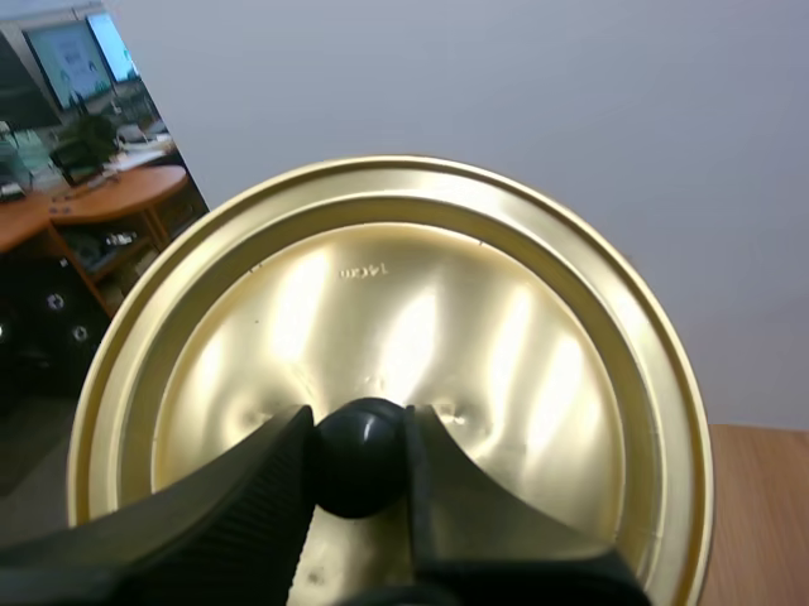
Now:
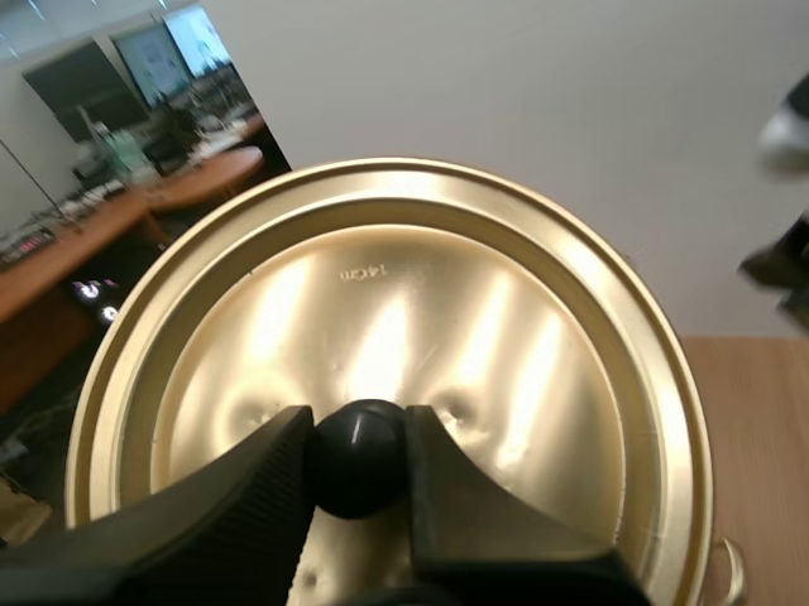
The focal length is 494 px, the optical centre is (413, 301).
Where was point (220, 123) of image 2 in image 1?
[142, 134]
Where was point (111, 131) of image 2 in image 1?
[14, 131]
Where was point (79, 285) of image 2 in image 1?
out of view
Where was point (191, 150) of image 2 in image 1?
[107, 161]
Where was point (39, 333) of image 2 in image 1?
out of view
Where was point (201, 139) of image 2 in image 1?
[119, 149]
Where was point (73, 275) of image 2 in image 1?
out of view
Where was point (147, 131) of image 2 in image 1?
[57, 135]
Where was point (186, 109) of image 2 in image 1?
[105, 115]
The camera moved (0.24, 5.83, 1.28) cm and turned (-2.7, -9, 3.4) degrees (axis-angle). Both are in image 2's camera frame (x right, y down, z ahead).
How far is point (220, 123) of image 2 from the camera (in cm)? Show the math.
In image 1: (142, 134)
Lens distortion: small
Corrected for the turn = (142, 134) rotated by (2.7, 9, -3.4) degrees = (223, 134)
Disparity in y = 134 - 123 = 11 px
Pixels from centre = 134 - 301 = -167 px
Depth = (focal length · move down - pixels from centre · move ahead) / disparity = (494 · 5.83 - (-167) · 1.28) / 11 = (2880.02 - (-213.76)) / 11 = 3093.78 / 11 = 281.3 cm
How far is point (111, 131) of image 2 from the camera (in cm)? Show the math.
In image 1: (14, 131)
Lens distortion: small
Corrected for the turn = (14, 131) rotated by (2.7, 9, -3.4) degrees = (115, 144)
Disparity in y = 144 - 131 = 13 px
Pixels from centre = 144 - 301 = -157 px
Depth = (focal length · move down - pixels from centre · move ahead) / disparity = (494 · 5.83 - (-157) · 1.28) / 13 = (2880.02 - (-200.96)) / 13 = 3080.98 / 13 = 237.0 cm
